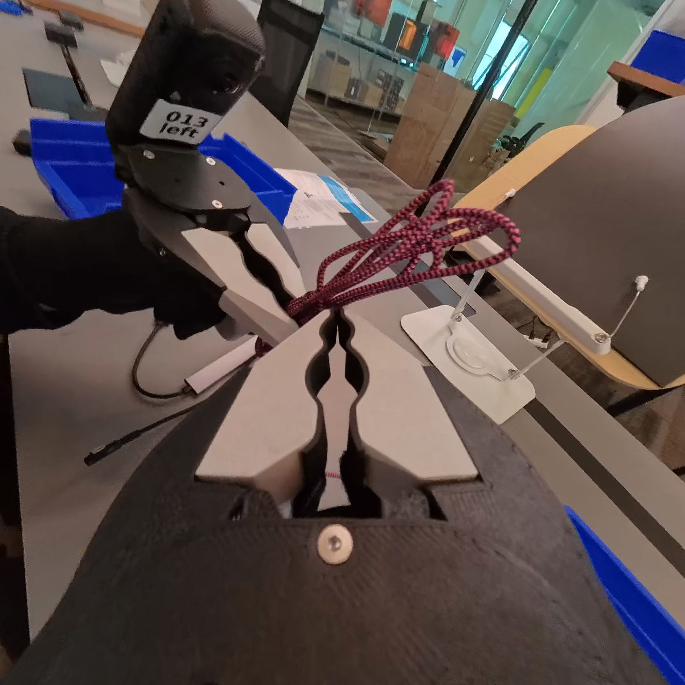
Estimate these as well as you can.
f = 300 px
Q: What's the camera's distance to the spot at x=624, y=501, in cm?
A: 42.5cm
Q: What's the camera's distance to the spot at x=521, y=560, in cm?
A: 4.9cm
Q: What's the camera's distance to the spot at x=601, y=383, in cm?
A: 196.0cm
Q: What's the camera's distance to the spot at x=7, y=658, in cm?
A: 20.5cm
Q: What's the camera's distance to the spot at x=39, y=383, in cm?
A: 27.5cm
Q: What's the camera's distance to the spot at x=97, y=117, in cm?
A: 63.1cm
